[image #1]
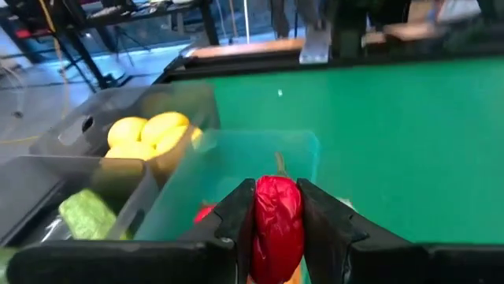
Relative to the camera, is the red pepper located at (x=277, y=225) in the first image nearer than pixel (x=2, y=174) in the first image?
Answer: yep
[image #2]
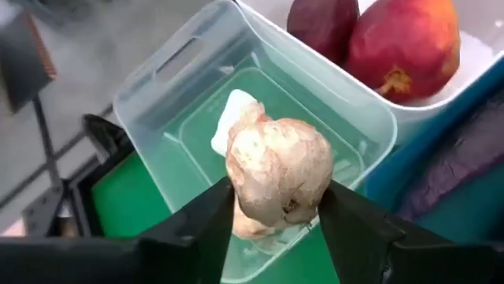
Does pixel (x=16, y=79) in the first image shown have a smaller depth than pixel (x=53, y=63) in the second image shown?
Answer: nope
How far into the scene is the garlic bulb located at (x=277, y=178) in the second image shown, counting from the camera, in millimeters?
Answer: 86 mm
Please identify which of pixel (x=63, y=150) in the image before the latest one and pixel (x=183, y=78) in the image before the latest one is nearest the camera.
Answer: pixel (x=63, y=150) in the image before the latest one
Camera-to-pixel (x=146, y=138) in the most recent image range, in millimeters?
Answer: 252 mm
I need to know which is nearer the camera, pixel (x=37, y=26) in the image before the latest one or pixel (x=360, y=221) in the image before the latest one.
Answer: pixel (x=360, y=221) in the image before the latest one
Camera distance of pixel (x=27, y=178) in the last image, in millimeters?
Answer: 1695 mm
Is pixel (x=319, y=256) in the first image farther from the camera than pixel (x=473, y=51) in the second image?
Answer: nope
